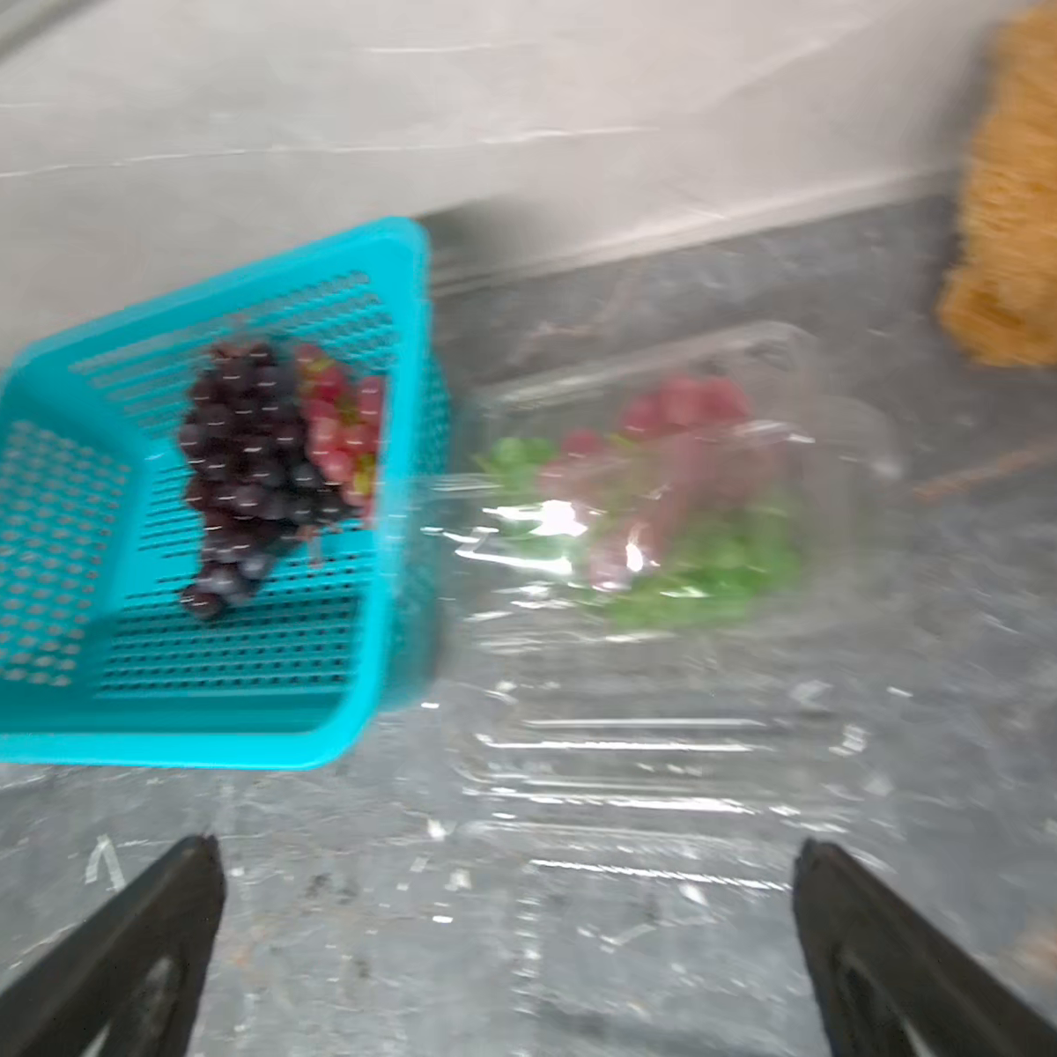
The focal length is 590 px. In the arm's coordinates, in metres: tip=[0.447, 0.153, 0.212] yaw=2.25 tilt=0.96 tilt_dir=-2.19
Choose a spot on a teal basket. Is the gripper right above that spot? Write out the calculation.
Teal basket: at (50, 658)
Where the gripper would land: (677, 850)
Gap right in the image ≈ -0.404 m
Gap up in the image ≈ 0.103 m
Image right, in the arm's axes = (cos(yaw), sin(yaw)) = (cos(2.25), sin(2.25)) = (-0.628, 0.778)
Image up, in the arm's axes = (-sin(yaw), cos(yaw)) = (-0.778, -0.628)
Move = gap right × image right + gap up × image up = -0.404 × (-0.628, 0.778) + 0.103 × (-0.778, -0.628) = (0.174, -0.379) m
Target = tip + move = (0.447, 0.153) + (0.174, -0.379) = (0.621, -0.226) m
Length of the move = √(0.174² + (-0.379)²) = 0.417 m
Lined up (within 0.02 m)? 0.417 ≥ 0.02, so no
